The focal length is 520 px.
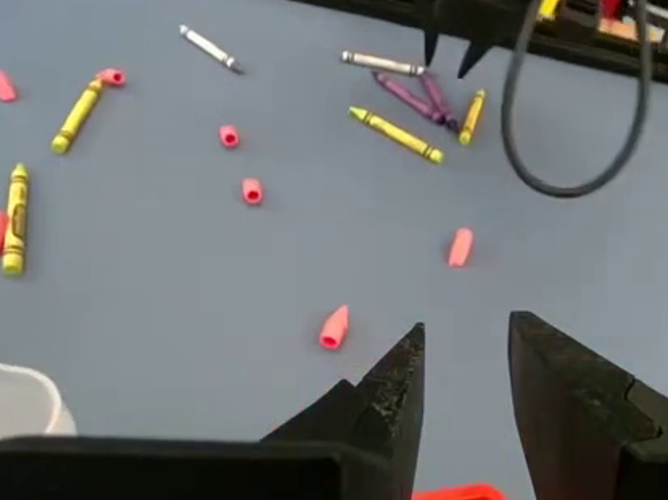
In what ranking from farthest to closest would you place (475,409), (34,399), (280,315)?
(280,315)
(475,409)
(34,399)

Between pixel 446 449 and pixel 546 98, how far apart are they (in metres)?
0.363

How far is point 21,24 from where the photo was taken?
48.3 centimetres

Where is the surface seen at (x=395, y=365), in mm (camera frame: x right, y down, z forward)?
(9, 18, 79)

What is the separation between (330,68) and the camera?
47.4 cm

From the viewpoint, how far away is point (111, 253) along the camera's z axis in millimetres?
311

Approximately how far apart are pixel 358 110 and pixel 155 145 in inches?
6.12

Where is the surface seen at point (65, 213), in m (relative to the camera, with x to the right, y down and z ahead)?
(-0.157, -0.022, 0.331)

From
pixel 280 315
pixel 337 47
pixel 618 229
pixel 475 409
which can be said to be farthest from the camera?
pixel 337 47

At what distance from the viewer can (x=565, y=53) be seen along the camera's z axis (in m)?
0.522

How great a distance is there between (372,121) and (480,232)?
13.5cm

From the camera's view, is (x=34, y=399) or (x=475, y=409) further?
(x=475, y=409)

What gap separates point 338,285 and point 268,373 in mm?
68

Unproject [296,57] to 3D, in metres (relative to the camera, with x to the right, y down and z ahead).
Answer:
(-0.033, -0.177, 0.483)

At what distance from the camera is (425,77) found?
0.472 meters

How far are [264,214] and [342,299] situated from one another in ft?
0.270

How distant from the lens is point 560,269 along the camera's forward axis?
0.322 metres

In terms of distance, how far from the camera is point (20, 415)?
0.703ft

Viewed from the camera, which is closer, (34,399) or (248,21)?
(34,399)

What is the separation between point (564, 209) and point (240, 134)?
24.5cm

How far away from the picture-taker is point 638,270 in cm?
32.6

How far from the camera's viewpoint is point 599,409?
2.41 inches

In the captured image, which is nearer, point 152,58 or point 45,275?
point 45,275
